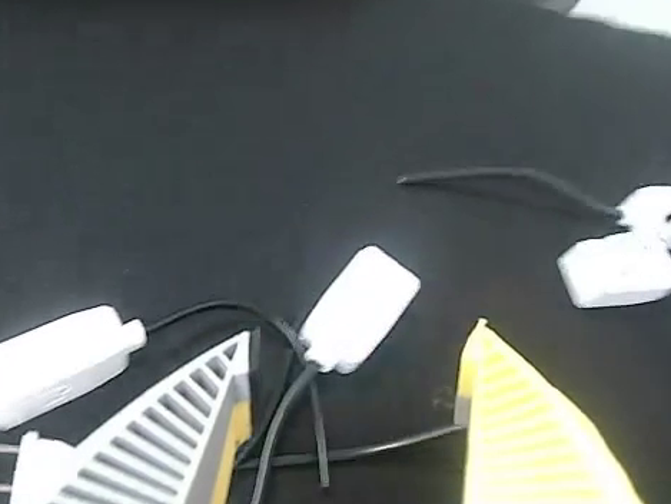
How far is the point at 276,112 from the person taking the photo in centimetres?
34.1

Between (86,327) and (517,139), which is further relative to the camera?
(517,139)

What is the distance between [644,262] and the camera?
34.8 centimetres

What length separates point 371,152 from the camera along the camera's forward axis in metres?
0.348

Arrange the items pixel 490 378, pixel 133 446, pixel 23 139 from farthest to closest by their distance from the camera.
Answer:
1. pixel 23 139
2. pixel 490 378
3. pixel 133 446

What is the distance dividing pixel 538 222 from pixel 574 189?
3.8cm

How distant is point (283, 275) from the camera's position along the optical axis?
0.967 feet

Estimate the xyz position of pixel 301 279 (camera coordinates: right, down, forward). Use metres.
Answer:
(-0.016, 0.013, 0.297)

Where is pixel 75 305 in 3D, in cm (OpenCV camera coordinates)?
(-10.6, 2.2, 25.9)

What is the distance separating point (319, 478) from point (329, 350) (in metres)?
0.050

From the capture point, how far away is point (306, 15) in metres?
0.386

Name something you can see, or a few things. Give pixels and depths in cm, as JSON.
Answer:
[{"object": "white outlet socket", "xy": [359, 308], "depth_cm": 27.5}]

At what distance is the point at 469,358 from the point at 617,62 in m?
0.397

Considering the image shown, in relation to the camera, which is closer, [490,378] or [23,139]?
[490,378]

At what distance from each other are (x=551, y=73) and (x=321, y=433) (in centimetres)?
28.6

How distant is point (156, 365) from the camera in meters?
0.257

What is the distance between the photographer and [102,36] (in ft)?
1.086

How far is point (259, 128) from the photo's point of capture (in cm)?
33.3
